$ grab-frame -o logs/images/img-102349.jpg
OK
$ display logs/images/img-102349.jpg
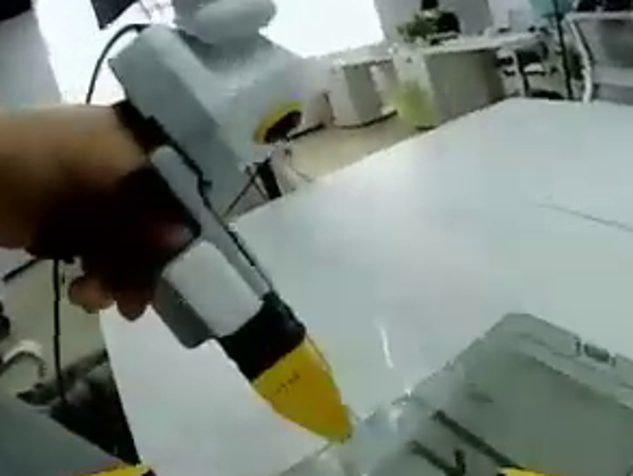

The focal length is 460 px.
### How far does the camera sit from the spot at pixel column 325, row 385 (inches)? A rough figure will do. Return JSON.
{"value_in": 6}

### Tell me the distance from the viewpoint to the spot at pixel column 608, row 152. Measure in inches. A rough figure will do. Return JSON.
{"value_in": 27}

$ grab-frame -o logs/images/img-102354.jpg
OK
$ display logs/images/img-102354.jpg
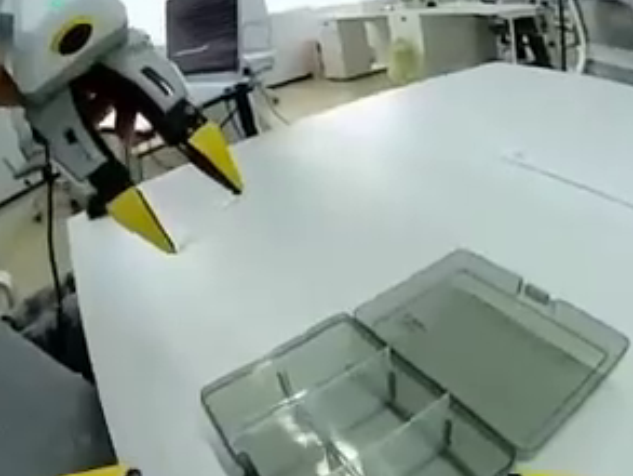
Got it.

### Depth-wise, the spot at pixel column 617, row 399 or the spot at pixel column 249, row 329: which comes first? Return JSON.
{"value": "spot at pixel column 617, row 399"}

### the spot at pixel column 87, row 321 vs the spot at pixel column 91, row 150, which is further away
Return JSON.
{"value": "spot at pixel column 87, row 321"}

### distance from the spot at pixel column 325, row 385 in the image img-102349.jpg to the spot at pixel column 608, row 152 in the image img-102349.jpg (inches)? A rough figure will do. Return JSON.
{"value_in": 30}

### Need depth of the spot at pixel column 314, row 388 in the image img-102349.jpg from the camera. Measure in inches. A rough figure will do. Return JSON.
{"value_in": 6}

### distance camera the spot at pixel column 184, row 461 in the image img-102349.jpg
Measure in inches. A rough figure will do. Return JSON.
{"value_in": 13}

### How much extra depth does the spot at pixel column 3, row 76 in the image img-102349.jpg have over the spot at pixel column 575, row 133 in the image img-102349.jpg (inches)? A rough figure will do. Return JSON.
{"value_in": 97}

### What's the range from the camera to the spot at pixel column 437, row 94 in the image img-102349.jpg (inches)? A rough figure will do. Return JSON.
{"value_in": 151}

